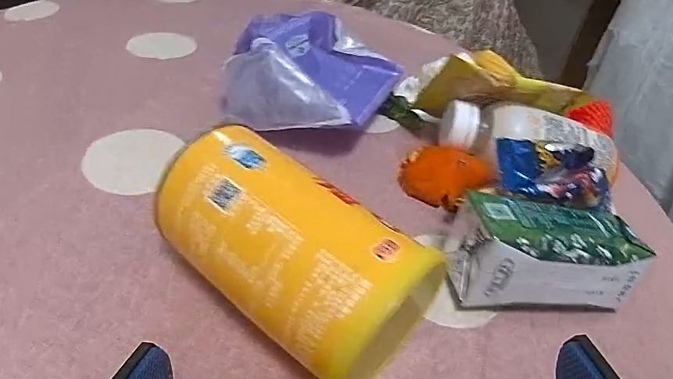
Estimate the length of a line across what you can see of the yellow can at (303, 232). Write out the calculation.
Physical span ≈ 6.1 cm
Edge pixels: (242, 314), (337, 188)
Span in pixels = sqrt((337 - 242)^2 + (314 - 188)^2) = 158 px
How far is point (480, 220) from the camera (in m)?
0.231
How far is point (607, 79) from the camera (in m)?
0.802
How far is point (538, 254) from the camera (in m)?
0.224
